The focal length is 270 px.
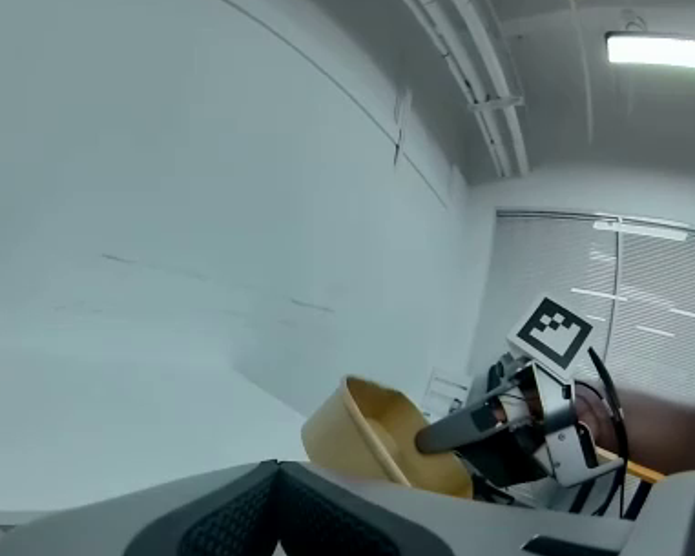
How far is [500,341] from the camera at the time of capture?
2.528 metres

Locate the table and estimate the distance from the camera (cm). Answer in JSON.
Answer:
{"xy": [41, 416], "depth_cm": 24.6}

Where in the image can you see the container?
[373, 432]

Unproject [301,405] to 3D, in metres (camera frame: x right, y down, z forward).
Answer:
(-0.211, 0.636, 1.262)

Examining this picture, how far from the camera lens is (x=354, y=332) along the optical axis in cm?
157.0

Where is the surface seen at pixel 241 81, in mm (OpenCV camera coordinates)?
(-363, -790, 947)

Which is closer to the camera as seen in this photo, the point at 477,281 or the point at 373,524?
the point at 373,524

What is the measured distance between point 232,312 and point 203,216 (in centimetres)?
36.5

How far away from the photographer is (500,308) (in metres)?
2.628

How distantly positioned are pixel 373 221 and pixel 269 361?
3.273 ft

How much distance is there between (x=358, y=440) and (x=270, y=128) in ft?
3.957

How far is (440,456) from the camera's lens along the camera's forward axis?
22.9 cm

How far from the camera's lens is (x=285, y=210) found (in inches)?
44.81

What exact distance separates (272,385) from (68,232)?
963 mm

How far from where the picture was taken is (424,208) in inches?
86.22

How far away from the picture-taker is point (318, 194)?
50.66 inches

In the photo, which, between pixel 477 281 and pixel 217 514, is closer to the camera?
pixel 217 514

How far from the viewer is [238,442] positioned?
0.452 m

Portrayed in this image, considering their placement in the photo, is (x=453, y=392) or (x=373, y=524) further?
(x=453, y=392)
